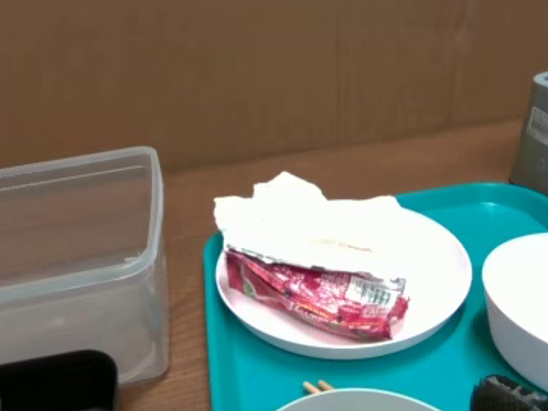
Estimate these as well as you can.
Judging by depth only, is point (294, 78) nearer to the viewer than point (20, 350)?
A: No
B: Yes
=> A
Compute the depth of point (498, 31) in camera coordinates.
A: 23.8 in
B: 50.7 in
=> A
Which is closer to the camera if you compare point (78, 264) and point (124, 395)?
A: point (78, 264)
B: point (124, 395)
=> B
